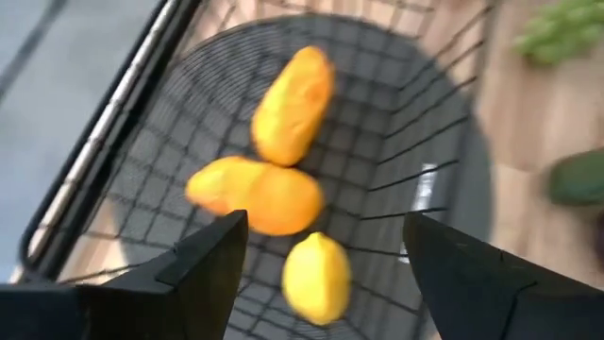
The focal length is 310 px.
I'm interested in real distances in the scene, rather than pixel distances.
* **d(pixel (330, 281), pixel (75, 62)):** 164.5 centimeters.
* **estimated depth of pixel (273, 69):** 33.2 centimeters.
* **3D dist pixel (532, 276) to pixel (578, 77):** 37.3 centimeters.
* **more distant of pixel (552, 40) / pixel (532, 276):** Pixel (552, 40).
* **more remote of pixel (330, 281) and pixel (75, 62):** Pixel (75, 62).
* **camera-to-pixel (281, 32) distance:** 34.6 centimeters.
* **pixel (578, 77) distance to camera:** 31.9 centimeters.
